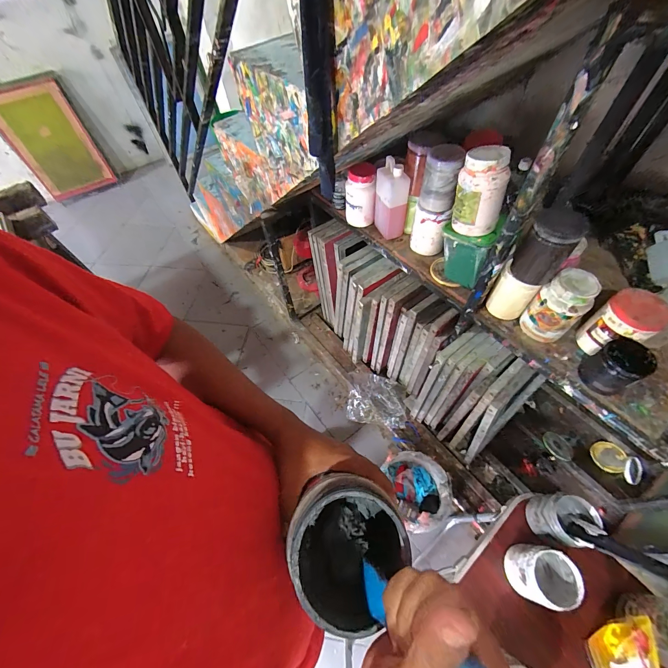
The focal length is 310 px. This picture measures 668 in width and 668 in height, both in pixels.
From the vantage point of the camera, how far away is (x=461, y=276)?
858mm

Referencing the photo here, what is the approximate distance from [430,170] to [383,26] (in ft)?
1.293

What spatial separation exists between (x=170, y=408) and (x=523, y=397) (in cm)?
140.4

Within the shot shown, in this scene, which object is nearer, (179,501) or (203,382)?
(179,501)

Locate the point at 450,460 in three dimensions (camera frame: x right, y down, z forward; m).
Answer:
(0.454, 0.492, 1.206)

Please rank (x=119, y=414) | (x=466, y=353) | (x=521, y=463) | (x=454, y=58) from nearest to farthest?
(x=119, y=414)
(x=454, y=58)
(x=466, y=353)
(x=521, y=463)

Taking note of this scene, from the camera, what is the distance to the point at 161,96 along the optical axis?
1463 mm

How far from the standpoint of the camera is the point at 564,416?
133.8 cm

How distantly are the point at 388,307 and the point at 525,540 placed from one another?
666mm

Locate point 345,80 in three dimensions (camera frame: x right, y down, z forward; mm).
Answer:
(17, -393, 483)

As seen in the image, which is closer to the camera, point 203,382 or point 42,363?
point 42,363

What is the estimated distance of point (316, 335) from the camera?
1.570 metres

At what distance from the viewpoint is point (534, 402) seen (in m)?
1.347

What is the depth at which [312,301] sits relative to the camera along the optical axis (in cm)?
170.1

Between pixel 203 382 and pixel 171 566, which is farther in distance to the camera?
pixel 203 382

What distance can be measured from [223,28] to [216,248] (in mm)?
1388

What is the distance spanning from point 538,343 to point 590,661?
22.58 inches

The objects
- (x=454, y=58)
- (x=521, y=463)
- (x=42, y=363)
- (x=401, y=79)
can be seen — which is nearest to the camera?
(x=42, y=363)

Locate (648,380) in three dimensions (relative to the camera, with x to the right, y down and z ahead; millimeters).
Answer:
(714, 106, 706)

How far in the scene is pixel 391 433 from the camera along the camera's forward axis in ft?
4.470

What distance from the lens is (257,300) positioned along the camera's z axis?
1811mm

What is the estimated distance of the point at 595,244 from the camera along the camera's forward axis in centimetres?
94.2

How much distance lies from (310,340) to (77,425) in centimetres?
142.4
